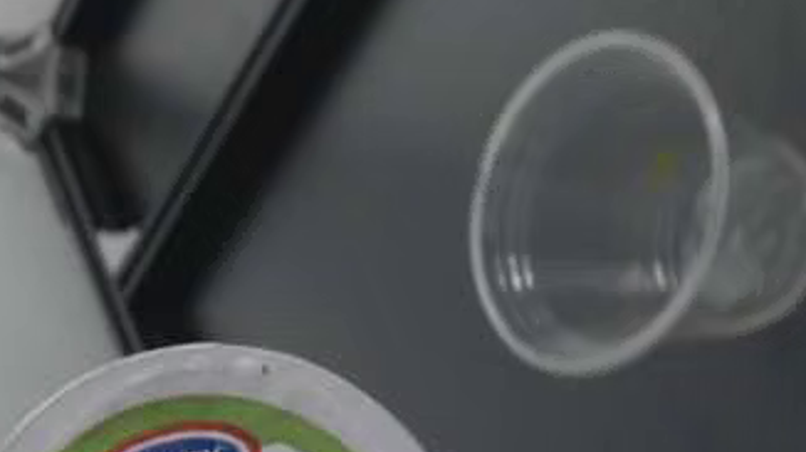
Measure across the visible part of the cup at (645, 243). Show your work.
Physical size ≈ 9.4 cm
Edges: (499, 119), (750, 331)
Size in the image = sqrt((750 - 499)^2 + (331 - 119)^2) = 329 px
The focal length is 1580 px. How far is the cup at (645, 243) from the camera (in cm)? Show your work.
Depth = focal length * physical size / size in the image = 1580 * 9.4 / 329 = 45.1 cm
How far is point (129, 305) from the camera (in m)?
0.726
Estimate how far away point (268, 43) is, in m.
0.636
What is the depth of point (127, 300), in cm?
72.7
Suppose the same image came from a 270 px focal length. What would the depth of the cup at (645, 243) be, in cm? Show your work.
Depth = focal length * physical size / size in the image = 270 * 9.4 / 329 = 7.7 cm
